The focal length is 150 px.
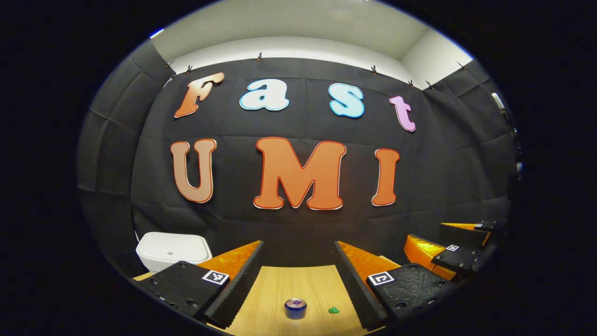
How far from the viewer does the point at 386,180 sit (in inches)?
19.44

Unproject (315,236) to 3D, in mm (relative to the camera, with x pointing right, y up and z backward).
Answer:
(64, -257, -474)

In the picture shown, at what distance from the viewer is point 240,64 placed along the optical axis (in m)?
0.452

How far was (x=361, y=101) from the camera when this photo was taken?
1.595 feet

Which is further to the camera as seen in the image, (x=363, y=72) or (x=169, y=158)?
(x=363, y=72)

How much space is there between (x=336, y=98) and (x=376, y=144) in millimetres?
247

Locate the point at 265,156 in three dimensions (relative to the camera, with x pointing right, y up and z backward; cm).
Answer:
(-9.9, 5.2, -45.3)

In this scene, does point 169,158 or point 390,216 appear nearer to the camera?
point 169,158

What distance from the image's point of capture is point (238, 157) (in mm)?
454

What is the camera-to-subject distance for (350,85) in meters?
0.484

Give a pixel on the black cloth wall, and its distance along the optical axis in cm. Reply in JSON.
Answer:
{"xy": [298, 219], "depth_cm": 46.7}

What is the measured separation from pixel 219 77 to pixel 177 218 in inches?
25.74

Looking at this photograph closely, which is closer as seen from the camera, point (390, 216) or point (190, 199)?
point (190, 199)

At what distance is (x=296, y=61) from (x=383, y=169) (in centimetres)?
60.7

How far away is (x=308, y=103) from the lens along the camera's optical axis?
0.474 m

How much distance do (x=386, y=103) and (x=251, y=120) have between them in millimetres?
561

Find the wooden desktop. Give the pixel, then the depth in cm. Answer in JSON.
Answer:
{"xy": [298, 284], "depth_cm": 34.4}

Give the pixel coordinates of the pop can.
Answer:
(295, 308)

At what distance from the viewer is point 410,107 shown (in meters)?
0.511

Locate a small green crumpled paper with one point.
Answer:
[333, 310]

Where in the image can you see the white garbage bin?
(171, 249)

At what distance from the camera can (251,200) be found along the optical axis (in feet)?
1.488
